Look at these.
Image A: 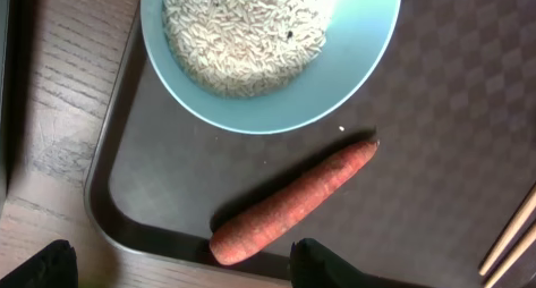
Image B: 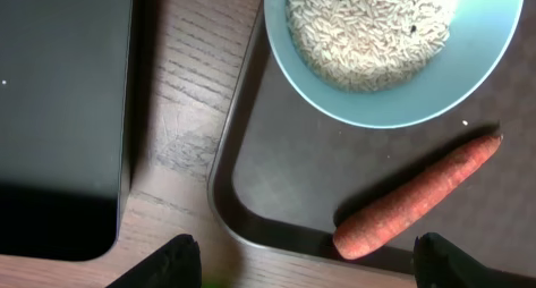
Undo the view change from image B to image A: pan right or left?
Left
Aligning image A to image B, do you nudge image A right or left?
Right
